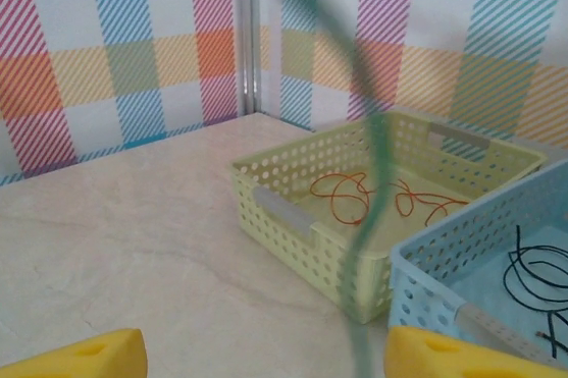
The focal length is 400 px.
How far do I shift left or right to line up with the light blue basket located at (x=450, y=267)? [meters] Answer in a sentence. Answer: To line the gripper up with the light blue basket located at (x=450, y=267), it needs to move 0.168 m to the right.
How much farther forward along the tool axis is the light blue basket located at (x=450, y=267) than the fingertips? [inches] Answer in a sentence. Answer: The approach depth from the fingertips to the light blue basket located at (x=450, y=267) is about 8.8 in.
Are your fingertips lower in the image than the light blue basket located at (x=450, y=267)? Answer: Yes.
